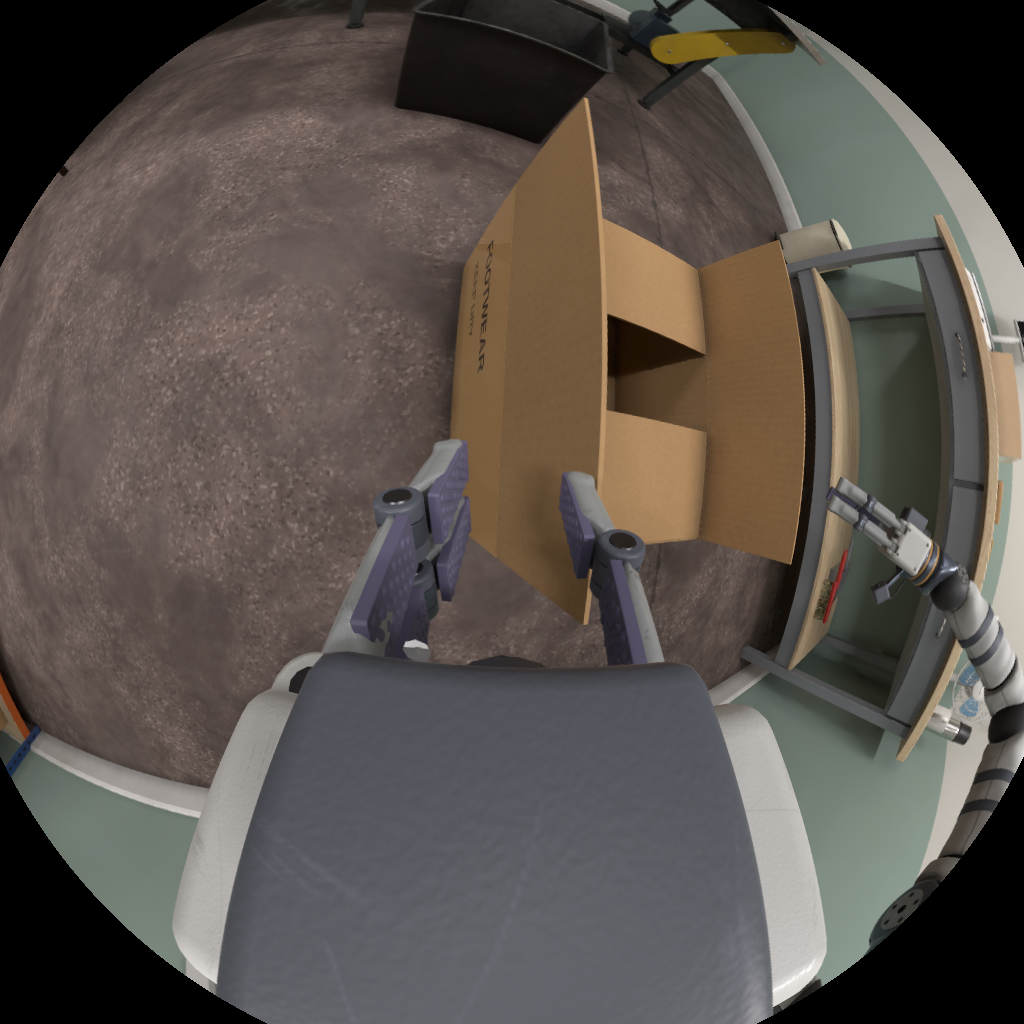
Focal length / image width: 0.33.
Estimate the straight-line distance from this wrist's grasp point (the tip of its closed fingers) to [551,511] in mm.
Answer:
112

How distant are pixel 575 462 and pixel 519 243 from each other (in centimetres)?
26.2

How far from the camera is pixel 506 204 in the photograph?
31.4cm

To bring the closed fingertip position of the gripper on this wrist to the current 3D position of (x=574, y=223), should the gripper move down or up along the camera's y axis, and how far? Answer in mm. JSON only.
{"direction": "up", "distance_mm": 215}

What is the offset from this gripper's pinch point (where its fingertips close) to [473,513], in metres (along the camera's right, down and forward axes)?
(-0.049, 0.003, 0.292)

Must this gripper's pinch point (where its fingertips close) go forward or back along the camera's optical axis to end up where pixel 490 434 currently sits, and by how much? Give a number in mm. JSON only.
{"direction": "forward", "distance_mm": 230}

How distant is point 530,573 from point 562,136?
421 millimetres

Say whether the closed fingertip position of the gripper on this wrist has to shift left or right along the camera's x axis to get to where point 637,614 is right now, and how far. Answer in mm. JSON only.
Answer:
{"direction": "right", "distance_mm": 29}

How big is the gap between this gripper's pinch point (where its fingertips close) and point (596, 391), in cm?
10.1

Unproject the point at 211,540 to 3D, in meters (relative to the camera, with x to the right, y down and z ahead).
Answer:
(-0.505, 0.048, 0.417)

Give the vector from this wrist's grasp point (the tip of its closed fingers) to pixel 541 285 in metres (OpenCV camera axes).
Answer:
(0.024, -0.189, 0.110)

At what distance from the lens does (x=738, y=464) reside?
0.409m

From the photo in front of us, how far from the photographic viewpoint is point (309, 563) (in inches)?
19.45

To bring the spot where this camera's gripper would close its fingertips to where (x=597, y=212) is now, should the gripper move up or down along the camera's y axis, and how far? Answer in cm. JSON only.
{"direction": "up", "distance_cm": 20.2}

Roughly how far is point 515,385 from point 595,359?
0.405 ft

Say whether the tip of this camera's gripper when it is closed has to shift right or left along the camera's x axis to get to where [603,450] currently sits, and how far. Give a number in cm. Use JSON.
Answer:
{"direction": "right", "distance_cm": 5.1}

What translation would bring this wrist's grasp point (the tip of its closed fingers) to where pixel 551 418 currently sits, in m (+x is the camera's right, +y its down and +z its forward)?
(0.027, -0.066, 0.105)

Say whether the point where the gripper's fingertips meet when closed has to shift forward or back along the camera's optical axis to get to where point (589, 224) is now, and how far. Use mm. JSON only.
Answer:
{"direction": "forward", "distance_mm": 41}

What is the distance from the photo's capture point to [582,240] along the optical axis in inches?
7.22

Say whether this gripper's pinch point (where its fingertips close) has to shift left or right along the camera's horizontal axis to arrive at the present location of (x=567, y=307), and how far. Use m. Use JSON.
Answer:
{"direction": "right", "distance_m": 0.038}
